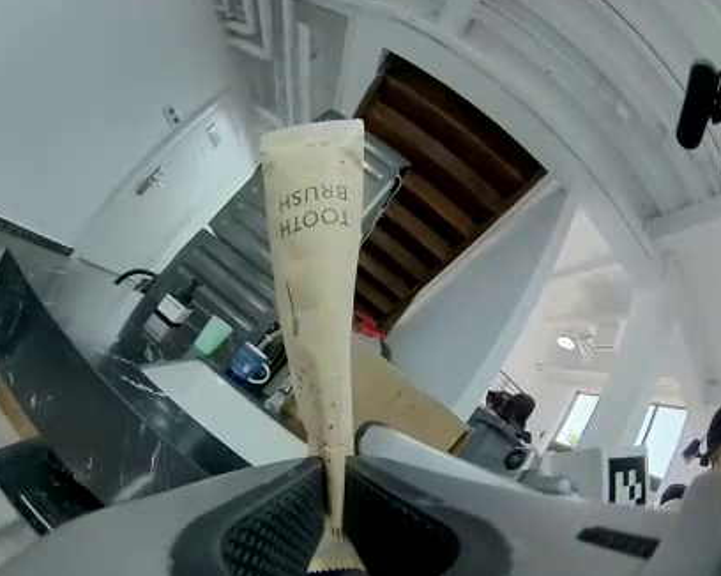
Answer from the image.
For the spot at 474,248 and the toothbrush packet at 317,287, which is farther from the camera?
The spot at 474,248

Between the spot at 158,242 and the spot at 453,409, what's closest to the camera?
The spot at 453,409

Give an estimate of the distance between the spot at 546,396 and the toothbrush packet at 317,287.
8.59 meters

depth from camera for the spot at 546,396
6.29 meters

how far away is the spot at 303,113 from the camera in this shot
2.25 meters

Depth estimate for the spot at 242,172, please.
3.26 meters

